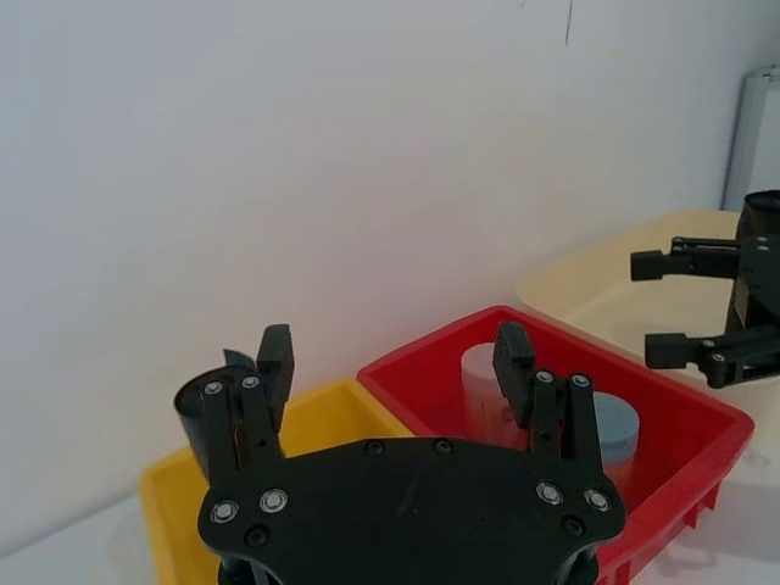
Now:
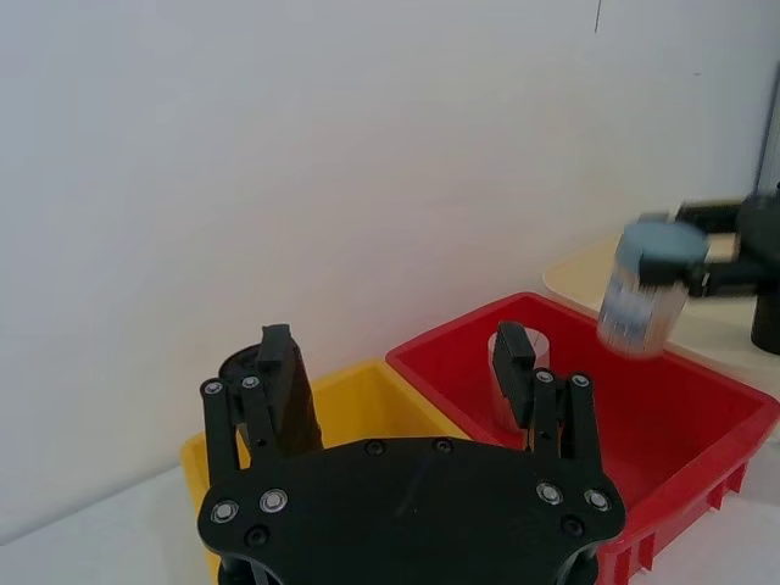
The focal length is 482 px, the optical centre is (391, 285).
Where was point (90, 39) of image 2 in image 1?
[36, 42]
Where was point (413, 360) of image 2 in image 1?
[384, 378]
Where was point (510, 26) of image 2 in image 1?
[480, 38]
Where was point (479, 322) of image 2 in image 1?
[451, 338]
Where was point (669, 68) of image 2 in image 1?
[637, 83]
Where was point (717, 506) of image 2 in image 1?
[692, 525]
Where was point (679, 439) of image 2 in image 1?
[653, 456]
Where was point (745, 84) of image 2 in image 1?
[709, 100]
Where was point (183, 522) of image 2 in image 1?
[139, 556]
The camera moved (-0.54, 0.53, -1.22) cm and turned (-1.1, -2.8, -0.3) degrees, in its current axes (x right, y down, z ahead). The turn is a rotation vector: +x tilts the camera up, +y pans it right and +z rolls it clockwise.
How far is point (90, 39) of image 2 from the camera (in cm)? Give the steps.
In image 1: (36, 42)
Lens distortion: small
With the camera's turn undone = (36, 42) rotated by (1.1, 2.8, 0.3) degrees = (69, 37)
Disparity in x = 69 - 90 = -21 px
Pixels from centre = 69 - 391 = -322 px
Depth = (focal length * move right - pixels from centre * move ahead) / disparity = (482 * (-0.54) - (-322) * (-1.22)) / (-21) = (-260.28 - 392.84) / (-21) = -653.12 / (-21) = 31.1 cm
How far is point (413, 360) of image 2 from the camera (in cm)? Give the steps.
In image 1: (384, 378)
Lens distortion: small
With the camera's turn undone = (384, 378) rotated by (1.1, 2.8, 0.3) degrees = (407, 368)
Disparity in y = 368 - 360 = 8 px, too small to triangulate
Estimated depth ~ 43.4 cm
